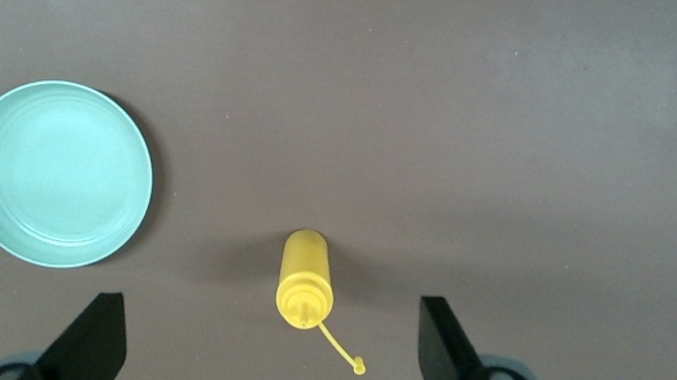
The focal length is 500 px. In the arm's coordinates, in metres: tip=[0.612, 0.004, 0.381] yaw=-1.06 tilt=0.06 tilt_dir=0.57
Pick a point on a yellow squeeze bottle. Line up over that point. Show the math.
Yellow squeeze bottle: at (304, 289)
Spot straight below the gripper: (297, 159)
Gap right in the image ≈ 0.007 m
Gap up in the image ≈ -0.090 m
Image right, in the arm's axes = (cos(yaw), sin(yaw)) = (cos(-1.06), sin(-1.06)) = (0.489, -0.872)
Image up, in the arm's axes = (-sin(yaw), cos(yaw)) = (0.872, 0.489)
Move = gap right * image right + gap up * image up = 0.007 * (0.489, -0.872) + (-0.090) * (0.872, 0.489) = (-0.075, -0.050) m
New position = tip + move = (0.612, 0.004) + (-0.075, -0.050) = (0.537, -0.046) m
Distance to move = sqrt((-0.075)^2 + (-0.050)^2) = 0.090 m
Lined up before the move (within 0.02 m)? 0.090 >= 0.02, so no
